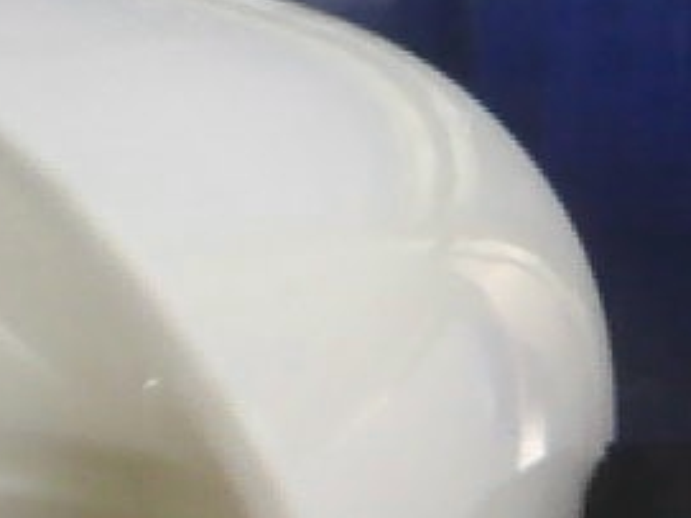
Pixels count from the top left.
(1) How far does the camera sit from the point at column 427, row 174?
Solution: 0.107 metres.
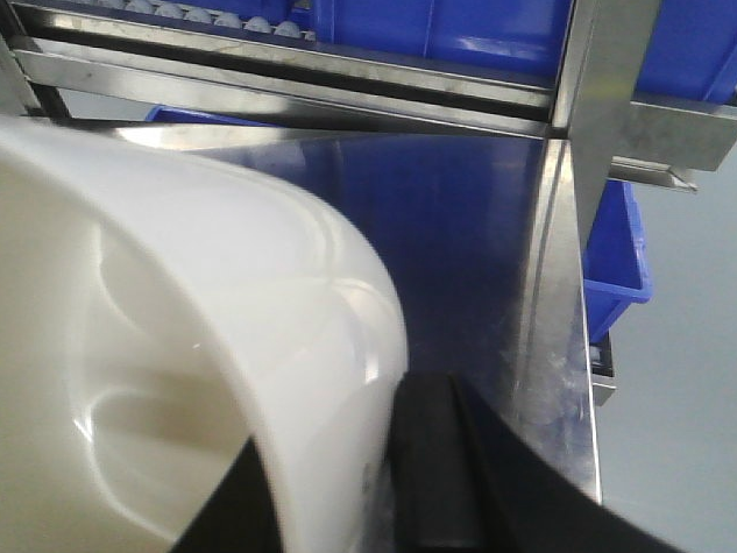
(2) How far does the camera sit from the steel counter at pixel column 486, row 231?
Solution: 0.497 metres.
